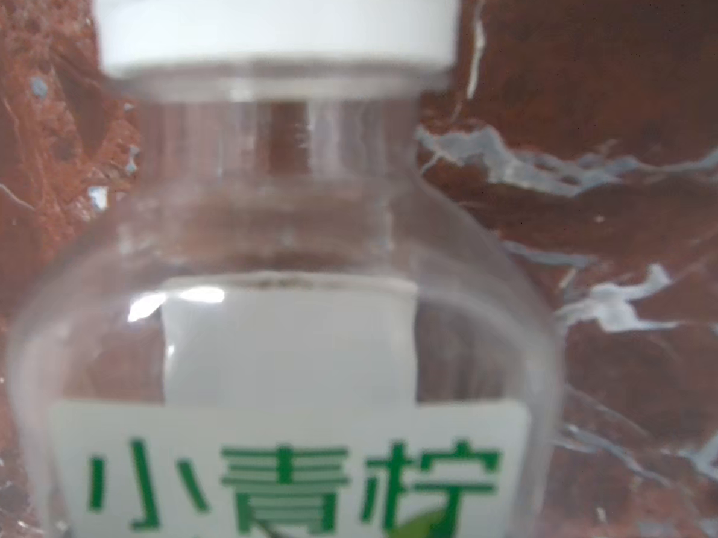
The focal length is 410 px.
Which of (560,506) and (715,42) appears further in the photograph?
(560,506)

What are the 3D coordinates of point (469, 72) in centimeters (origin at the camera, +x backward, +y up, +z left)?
(-8.7, 3.7, -2.1)

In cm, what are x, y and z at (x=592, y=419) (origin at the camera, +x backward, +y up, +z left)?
(-10.4, -3.1, -5.0)

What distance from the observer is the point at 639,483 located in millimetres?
107

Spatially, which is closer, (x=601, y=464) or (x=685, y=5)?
(x=685, y=5)

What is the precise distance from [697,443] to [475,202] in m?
0.07

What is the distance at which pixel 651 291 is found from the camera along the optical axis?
0.10m

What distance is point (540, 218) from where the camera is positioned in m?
0.09

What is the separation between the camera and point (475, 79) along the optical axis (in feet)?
0.29

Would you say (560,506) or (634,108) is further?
(560,506)

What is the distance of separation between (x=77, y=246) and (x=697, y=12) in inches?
5.43

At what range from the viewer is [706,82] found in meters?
0.09

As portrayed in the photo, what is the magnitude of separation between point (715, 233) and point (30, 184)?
15.6cm

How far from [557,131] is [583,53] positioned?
14 millimetres

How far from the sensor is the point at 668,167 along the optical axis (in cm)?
9.1

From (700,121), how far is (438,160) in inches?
1.80

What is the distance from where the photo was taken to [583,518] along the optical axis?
0.11 metres

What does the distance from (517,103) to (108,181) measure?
0.10 metres

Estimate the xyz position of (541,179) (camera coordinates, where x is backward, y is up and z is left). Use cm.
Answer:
(-9.2, 1.7, -3.6)

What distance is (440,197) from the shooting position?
0.304ft

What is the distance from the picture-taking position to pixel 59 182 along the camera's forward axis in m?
0.10
